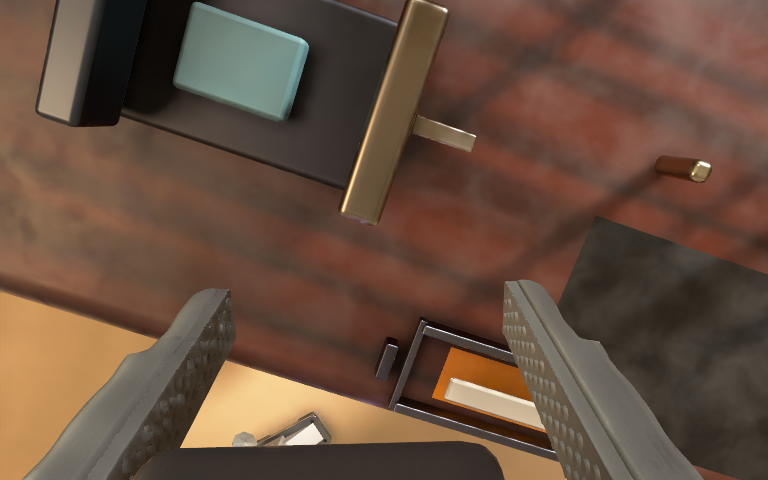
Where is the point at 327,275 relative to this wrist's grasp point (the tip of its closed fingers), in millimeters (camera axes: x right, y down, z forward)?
(-37, 5, 242)

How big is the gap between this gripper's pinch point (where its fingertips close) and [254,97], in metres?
0.234

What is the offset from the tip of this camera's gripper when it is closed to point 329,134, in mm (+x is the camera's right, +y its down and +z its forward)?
(-33, -94, 214)

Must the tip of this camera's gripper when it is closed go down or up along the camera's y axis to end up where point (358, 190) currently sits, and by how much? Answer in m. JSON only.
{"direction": "up", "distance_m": 0.050}

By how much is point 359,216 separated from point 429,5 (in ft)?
0.401

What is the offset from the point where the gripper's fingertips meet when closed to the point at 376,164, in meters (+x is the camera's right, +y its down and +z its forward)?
(0.000, -0.064, 0.150)

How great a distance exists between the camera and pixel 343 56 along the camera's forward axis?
14.59 inches

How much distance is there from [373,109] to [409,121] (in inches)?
0.84

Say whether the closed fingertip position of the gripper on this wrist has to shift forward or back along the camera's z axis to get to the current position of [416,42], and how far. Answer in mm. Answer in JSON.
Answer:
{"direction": "forward", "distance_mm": 136}

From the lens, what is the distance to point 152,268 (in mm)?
408

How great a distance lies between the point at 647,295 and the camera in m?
0.414

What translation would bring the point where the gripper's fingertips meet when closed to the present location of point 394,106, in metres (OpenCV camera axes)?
(0.011, -0.096, 0.144)

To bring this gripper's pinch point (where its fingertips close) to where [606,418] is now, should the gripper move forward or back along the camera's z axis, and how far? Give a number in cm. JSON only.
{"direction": "back", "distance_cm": 6.7}

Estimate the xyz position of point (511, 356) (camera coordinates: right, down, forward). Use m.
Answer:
(0.094, 0.086, 0.410)

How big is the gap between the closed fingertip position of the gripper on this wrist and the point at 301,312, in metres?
0.257

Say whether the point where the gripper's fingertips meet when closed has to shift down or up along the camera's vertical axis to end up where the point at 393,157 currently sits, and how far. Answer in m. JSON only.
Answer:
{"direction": "up", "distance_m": 0.068}

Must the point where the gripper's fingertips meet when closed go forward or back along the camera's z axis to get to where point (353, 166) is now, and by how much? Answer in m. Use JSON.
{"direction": "forward", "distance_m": 0.153}

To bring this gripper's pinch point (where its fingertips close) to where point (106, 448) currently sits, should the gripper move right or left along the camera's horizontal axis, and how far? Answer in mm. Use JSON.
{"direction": "left", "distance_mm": 44}

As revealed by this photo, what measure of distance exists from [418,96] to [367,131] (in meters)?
0.035

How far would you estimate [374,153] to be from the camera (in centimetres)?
31.6
